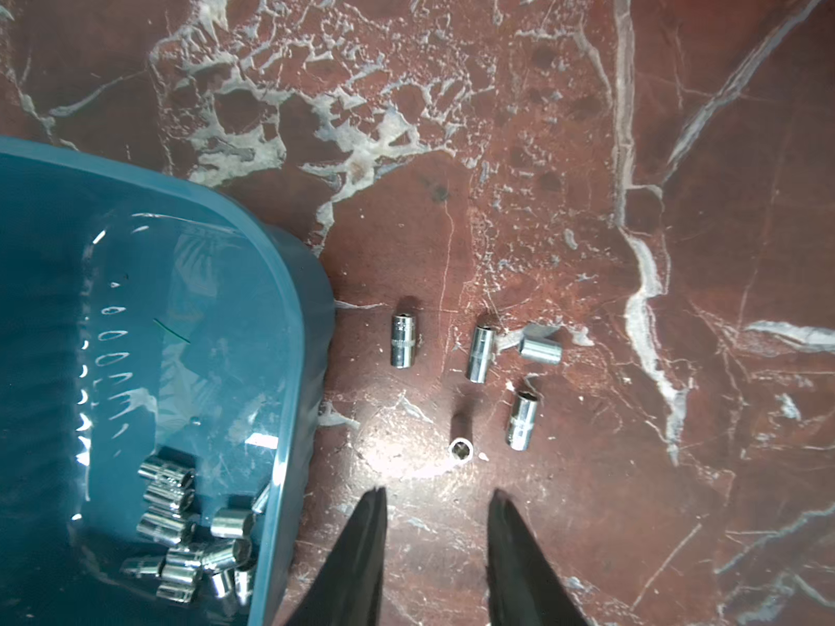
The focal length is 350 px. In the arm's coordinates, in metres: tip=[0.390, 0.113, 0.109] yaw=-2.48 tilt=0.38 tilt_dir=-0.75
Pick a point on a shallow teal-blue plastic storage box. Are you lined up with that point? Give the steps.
Shallow teal-blue plastic storage box: at (136, 316)
Spot straight below the gripper: (446, 391)
Gap right in the picture ≈ -0.175 m
Gap up in the picture ≈ 0.036 m
Picture right, in the arm's axes = (cos(yaw), sin(yaw)) = (cos(-2.48), sin(-2.48)) = (-0.789, -0.614)
Picture up, in the arm's axes = (-sin(yaw), cos(yaw)) = (0.614, -0.789)
Move = gap right · picture right + gap up · picture up = -0.175 · (-0.789, -0.614) + 0.036 · (0.614, -0.789) = (0.160, 0.079) m
Goal = tip + move = (0.390, 0.113) + (0.160, 0.079) = (0.550, 0.192) m
Length of the move = √(0.160² + 0.079²) = 0.178 m
Lined up (within 0.02 m)? 0.178 ≥ 0.02, so no
